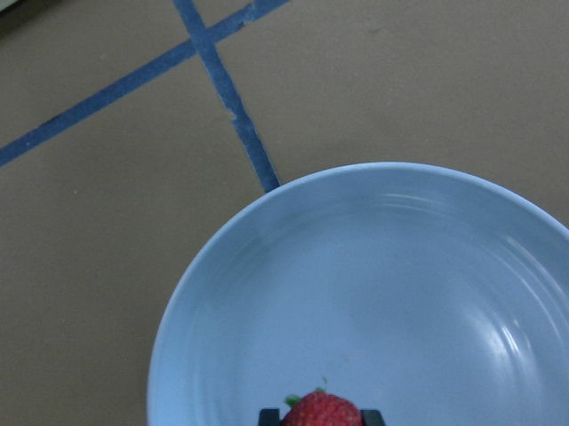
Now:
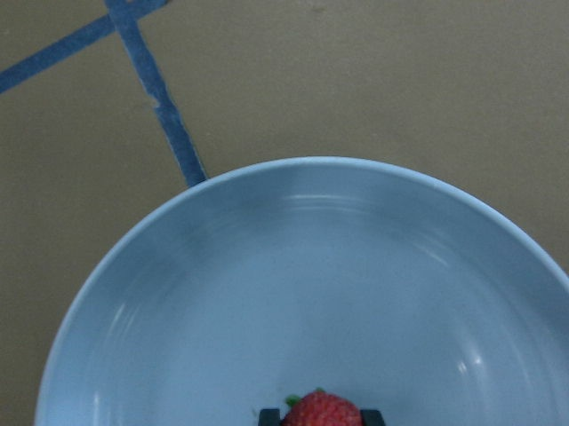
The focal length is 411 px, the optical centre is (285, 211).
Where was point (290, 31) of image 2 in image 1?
[349, 50]
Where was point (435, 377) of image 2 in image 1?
[482, 350]
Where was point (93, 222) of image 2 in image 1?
[182, 218]
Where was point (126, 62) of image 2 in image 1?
[207, 81]
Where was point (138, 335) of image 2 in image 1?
[225, 313]
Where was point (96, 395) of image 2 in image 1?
[193, 362]
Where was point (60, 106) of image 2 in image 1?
[151, 119]
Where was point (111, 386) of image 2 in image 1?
[205, 355]
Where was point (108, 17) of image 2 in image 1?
[189, 41]
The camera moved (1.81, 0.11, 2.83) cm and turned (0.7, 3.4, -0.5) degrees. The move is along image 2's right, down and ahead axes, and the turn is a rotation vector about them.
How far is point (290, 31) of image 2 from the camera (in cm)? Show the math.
Match in image 1: (349, 50)
Lens distortion: small
Corrected for the turn = (349, 50) rotated by (-0.7, -3.4, 0.5) degrees = (325, 57)
Disparity in x = 325 - 290 = 35 px
Pixels from centre = 325 - 285 = 40 px
Depth = (focal length * move right - pixels from centre * move ahead) / disparity = (411 * 1.81 - 40 * 2.83) / 35 = (743.91 - 113.2) / 35 = 630.71 / 35 = 18.0 cm
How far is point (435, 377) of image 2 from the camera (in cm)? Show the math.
Match in image 1: (482, 350)
Lens distortion: small
Corrected for the turn = (482, 350) rotated by (-0.7, -3.4, 0.5) degrees = (452, 354)
Disparity in y = 354 - 377 = -23 px
Pixels from centre = 354 - 211 = 143 px
Depth = (focal length * move down - pixels from centre * move ahead) / disparity = (411 * 0.11 - 143 * 2.83) / (-23) = (45.21 - 404.69) / (-23) = -359.48 / (-23) = 15.6 cm
